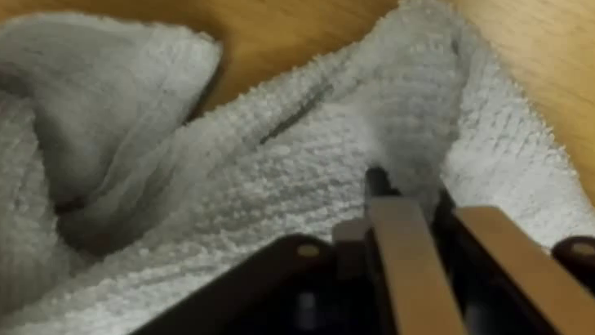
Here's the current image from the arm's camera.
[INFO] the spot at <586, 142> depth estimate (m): 0.198
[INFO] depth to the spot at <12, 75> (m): 0.168
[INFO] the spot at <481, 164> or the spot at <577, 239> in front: spot at <577, 239>
